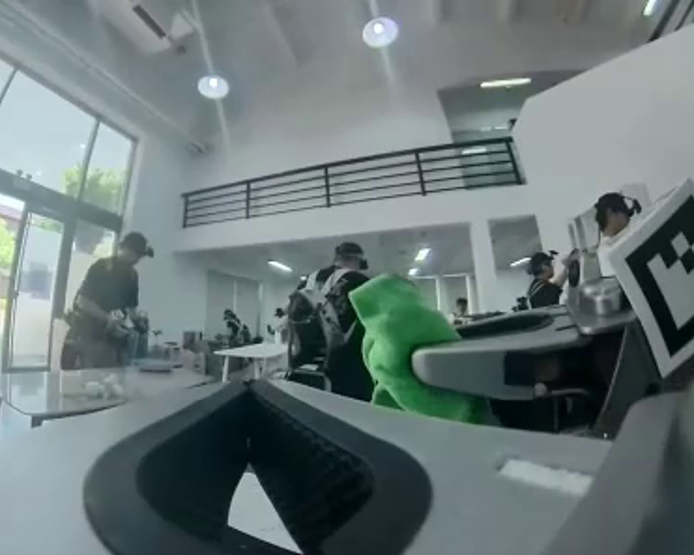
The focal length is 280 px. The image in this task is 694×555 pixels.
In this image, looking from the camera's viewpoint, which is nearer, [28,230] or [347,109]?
[28,230]

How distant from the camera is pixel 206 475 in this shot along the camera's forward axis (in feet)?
0.255

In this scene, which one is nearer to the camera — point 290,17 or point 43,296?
point 43,296

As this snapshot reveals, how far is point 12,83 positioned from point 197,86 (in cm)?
347.2

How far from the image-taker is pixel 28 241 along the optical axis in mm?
2117

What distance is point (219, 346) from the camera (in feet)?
16.372

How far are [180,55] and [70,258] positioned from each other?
4115 mm

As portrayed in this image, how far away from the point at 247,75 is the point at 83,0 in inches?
130.14

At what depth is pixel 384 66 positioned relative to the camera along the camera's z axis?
4.618m

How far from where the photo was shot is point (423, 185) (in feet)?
13.962

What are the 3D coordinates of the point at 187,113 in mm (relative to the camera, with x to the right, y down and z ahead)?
(-3132, -3466, 4574)

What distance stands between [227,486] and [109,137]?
5651 millimetres

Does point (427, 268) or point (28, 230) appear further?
point (427, 268)

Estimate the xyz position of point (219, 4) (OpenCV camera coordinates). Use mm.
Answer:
(-1645, -4312, 2888)

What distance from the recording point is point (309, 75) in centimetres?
484.2

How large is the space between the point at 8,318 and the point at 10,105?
2998 millimetres

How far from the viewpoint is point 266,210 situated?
4609 mm

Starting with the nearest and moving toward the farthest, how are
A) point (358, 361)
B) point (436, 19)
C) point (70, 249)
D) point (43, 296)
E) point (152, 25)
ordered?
point (358, 361), point (152, 25), point (43, 296), point (70, 249), point (436, 19)

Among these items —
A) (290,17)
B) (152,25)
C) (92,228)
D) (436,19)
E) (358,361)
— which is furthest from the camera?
(436,19)

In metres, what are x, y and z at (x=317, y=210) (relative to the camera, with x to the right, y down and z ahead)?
(-0.445, -1.064, 4.415)

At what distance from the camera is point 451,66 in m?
4.426

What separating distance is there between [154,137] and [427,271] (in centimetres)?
602.7

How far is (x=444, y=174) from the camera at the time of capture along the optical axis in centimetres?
426.4
